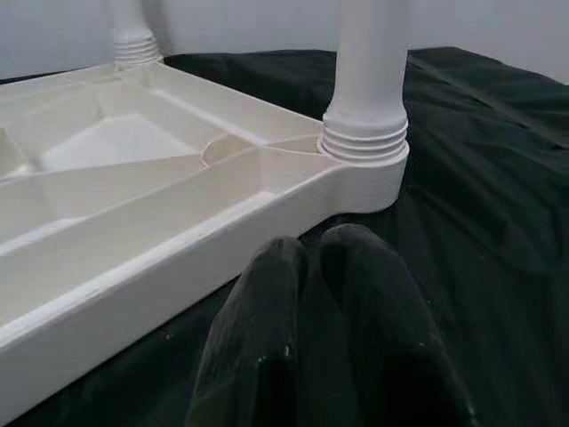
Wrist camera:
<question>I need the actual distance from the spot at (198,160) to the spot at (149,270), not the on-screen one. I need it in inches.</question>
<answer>About 3.9 in, straight-line.</answer>
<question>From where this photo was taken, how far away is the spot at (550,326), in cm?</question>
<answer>It's 13.1 cm away.</answer>
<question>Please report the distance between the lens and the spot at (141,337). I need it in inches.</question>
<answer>5.6 in from the camera.</answer>
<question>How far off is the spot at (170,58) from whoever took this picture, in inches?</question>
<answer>It's roughly 15.9 in from the lens.</answer>
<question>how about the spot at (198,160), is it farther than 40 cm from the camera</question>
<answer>no</answer>
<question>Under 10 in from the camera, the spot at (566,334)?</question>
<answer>yes</answer>
